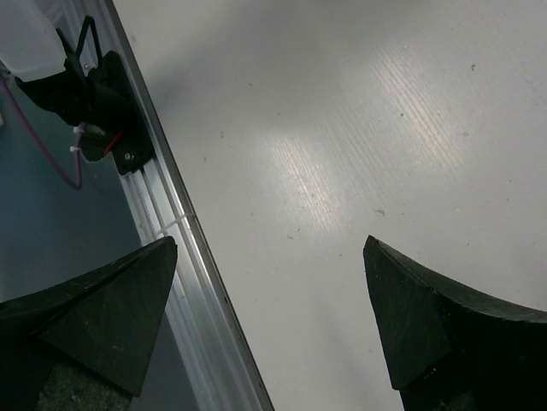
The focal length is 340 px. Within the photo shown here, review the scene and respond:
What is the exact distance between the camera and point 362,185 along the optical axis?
36.0 centimetres

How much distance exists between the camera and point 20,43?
0.34m

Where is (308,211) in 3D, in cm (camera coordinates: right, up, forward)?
(3.2, -0.8, 38.5)

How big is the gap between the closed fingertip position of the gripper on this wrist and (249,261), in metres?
0.27

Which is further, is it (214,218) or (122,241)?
(122,241)

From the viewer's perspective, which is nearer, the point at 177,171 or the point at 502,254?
the point at 502,254

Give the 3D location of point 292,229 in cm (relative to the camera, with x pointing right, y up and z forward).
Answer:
(1.5, -3.0, 39.2)

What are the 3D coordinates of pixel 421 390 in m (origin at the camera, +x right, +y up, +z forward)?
(0.037, -0.049, 0.088)

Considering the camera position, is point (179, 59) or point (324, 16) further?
point (179, 59)

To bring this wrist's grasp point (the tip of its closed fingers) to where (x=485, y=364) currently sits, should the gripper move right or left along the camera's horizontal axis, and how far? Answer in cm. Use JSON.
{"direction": "right", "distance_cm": 4.2}

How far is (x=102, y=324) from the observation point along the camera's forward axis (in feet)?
0.29

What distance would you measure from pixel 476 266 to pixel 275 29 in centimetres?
35.1

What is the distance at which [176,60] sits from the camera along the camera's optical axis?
19.13 inches

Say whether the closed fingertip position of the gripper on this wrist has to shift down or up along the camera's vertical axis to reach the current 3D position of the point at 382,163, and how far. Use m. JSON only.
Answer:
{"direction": "up", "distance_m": 0.061}

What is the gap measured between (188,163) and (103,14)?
0.32 meters

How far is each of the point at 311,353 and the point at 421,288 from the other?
31.9cm

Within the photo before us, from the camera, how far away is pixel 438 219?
1.070ft

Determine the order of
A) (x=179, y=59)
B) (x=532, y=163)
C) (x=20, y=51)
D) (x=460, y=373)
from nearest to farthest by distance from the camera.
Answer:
(x=460, y=373) → (x=532, y=163) → (x=20, y=51) → (x=179, y=59)

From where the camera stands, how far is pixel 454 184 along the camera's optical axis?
32.2 centimetres

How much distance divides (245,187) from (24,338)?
36.2 centimetres

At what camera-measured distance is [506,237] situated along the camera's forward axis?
0.30m

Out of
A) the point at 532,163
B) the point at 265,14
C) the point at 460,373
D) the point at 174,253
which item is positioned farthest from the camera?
the point at 265,14

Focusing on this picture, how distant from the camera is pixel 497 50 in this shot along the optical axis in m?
0.31

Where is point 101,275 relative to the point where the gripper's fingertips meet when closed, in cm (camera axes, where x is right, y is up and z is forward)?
(-4.7, -0.2, -5.2)

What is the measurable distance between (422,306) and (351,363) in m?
0.30

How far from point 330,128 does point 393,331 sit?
29.8cm

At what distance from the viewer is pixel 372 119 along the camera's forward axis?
1.179 ft
